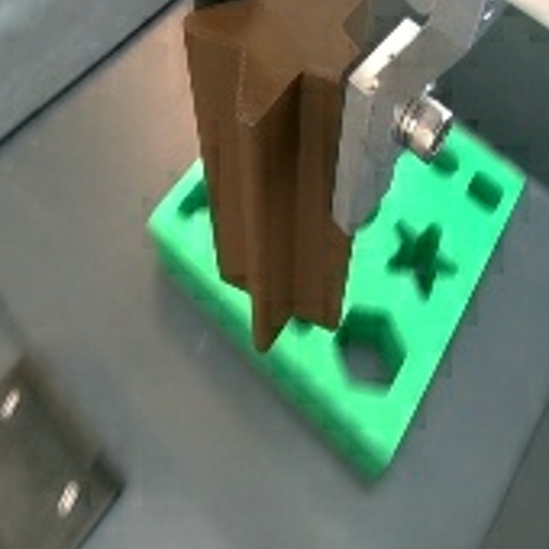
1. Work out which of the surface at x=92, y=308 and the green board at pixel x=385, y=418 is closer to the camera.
The green board at pixel x=385, y=418
